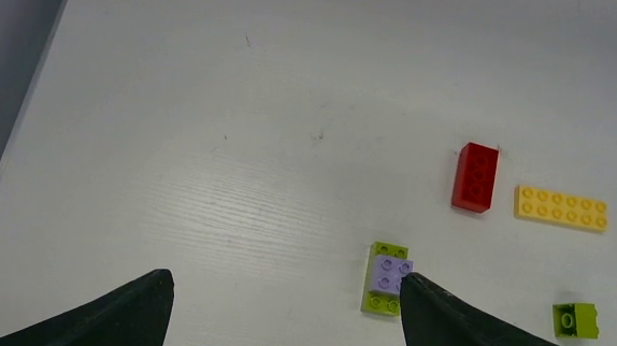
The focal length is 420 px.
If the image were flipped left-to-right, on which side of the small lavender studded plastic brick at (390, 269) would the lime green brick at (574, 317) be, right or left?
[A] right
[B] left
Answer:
[B] left
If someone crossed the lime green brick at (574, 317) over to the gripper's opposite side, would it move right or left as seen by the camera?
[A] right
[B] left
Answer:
[B] left
